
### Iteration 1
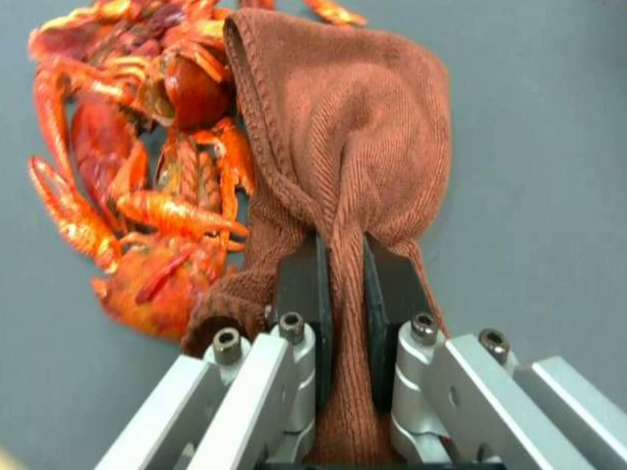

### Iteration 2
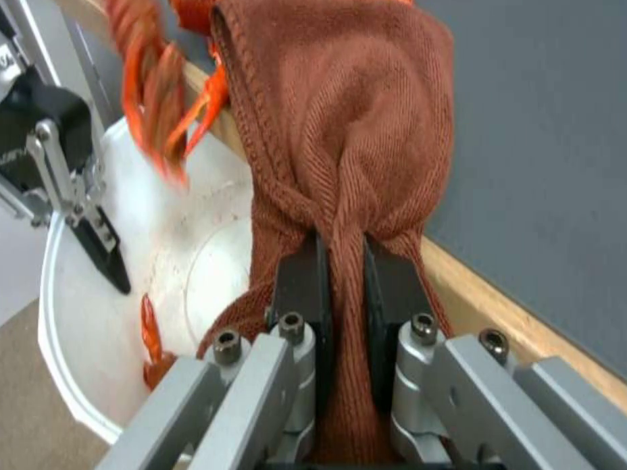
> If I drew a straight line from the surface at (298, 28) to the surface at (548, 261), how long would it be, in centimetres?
Roughly 13.1 cm in a straight line.
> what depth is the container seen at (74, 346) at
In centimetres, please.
Maybe 22.5 cm.
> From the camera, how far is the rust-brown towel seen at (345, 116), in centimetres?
Close to 13.6 cm.
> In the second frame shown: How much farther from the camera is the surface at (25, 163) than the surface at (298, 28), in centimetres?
Roughly 5.2 cm farther from the camera.
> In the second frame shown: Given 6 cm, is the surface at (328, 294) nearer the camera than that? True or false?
false
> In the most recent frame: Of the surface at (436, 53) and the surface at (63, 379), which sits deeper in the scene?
Looks like the surface at (63, 379).
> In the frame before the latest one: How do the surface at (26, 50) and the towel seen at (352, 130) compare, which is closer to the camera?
The towel seen at (352, 130) is nearer.
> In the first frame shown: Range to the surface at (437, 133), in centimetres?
About 15.1 cm from the camera.
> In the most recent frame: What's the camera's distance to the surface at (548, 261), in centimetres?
The surface at (548, 261) sits about 13.3 cm away.
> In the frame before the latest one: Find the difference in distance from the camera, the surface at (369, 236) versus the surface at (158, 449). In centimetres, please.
About 5.9 cm further away.
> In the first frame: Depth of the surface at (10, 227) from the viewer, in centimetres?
Somewhere near 14.7 cm.
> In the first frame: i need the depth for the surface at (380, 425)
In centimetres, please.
It's 9.9 cm away.
